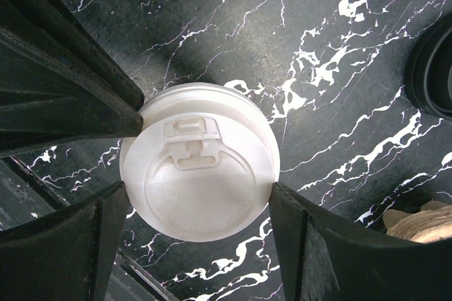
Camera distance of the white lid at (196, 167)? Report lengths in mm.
137 millimeters
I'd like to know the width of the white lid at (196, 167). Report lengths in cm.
7.6 centimeters
